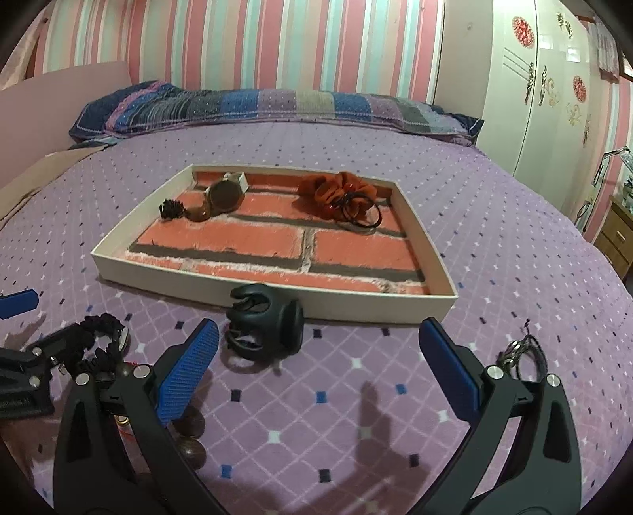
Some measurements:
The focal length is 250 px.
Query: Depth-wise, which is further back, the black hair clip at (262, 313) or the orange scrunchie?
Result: The orange scrunchie
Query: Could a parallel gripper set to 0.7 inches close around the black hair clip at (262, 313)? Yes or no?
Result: No
